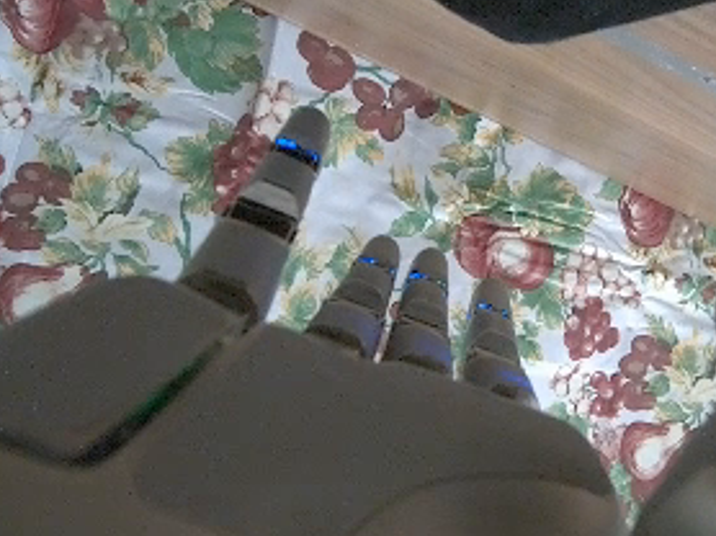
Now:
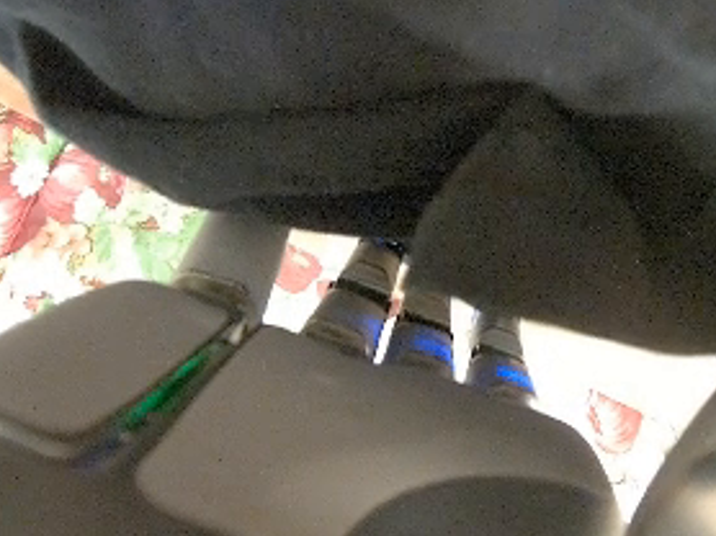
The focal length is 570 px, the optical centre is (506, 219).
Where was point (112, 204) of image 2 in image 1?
[140, 0]
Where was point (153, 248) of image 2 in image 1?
[187, 45]
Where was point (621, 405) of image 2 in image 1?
[654, 202]
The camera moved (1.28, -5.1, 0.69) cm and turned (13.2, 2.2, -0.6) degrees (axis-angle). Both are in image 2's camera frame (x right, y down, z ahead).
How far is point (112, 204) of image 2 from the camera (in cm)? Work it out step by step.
In image 1: (140, 0)
Lens distortion: small, but non-square pixels can throw off triangulation
Estimated depth ≈ 50.6 cm
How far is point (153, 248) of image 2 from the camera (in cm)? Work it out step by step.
In image 1: (187, 45)
Lens distortion: small, but non-square pixels can throw off triangulation
Estimated depth ≈ 50.4 cm
